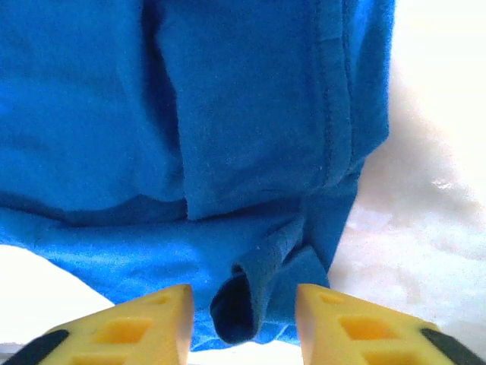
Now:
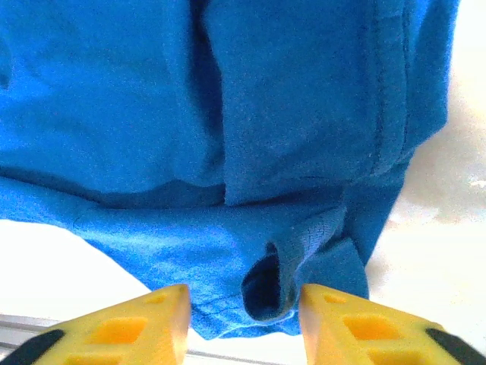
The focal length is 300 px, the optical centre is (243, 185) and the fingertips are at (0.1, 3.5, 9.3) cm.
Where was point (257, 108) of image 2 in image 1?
[211, 125]
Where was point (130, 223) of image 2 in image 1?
[94, 241]
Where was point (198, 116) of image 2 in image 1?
[156, 133]
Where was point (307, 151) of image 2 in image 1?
[262, 165]
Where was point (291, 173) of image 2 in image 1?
[249, 187]
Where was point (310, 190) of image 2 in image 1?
[269, 202]
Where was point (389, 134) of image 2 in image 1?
[337, 147]
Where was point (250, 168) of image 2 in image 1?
[208, 183]
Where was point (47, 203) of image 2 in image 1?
[7, 223]
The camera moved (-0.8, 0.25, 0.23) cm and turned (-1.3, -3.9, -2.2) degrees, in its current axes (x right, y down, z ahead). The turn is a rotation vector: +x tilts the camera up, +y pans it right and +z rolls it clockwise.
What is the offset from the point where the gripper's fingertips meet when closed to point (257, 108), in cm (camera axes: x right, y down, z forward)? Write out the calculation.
Match in image 1: (211, 125)
Lens distortion: small
Without the rotation = (211, 125) rotated by (1.3, 3.9, 2.2) degrees = (234, 117)
Shift in x = 234 - 257 = -23 px
Pixels from centre = 234 - 243 = -9 px
Depth = (focal length × move right - pixels from centre × move ahead) / shift = (300 × (-0.8) - (-9) × 0.23) / (-23) = (-240 - (-2.07)) / (-23) = -237.93 / (-23) = 10.3 cm
Right of the camera = (x - centre x) × depth / focal length = (257 - 243) × 10.3 / 300 = 0.5 cm
Down from the camera = (y - centre y) × depth / focal length = (108 - 185) × 10.3 / 300 = -2.6 cm
Offset = (right, down, depth) - fingertips = (0.5, -2.6, 10.3) - (0.1, 3.5, 9.3) = (0.4, -6.1, 1.0) cm
Between the fingers? no
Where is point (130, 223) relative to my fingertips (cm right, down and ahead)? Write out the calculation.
Match in image 1: (94, 241)
Lens distortion: small, but the shift is too small to rely on once the turn is undone
Depth by eye ≈ 14.8 cm
Right of the camera = (x - centre x) × depth / focal length = (130 - 243) × 14.8 / 300 = -5.6 cm
Down from the camera = (y - centre y) × depth / focal length = (223 - 185) × 14.8 / 300 = 1.9 cm
Offset = (right, down, depth) - fingertips = (-5.6, 1.9, 14.8) - (0.1, 3.5, 9.3) = (-5.7, -1.6, 5.5) cm
Between the fingers? no
